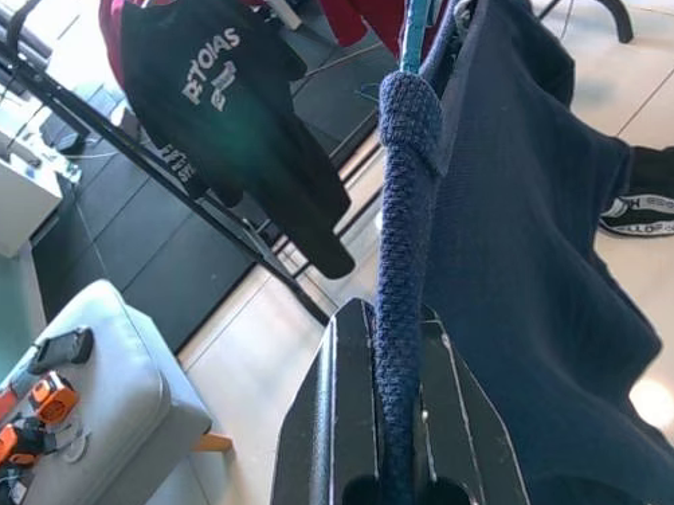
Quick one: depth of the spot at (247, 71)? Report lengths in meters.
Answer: ~0.910 m
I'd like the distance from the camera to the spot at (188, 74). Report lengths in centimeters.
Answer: ~88.0 cm
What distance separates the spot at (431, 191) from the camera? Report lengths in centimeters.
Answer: ~8.7 cm
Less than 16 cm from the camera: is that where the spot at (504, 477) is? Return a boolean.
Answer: true
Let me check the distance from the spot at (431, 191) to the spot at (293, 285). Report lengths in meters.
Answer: ~1.159 m
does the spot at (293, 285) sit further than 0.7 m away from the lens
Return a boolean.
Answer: true
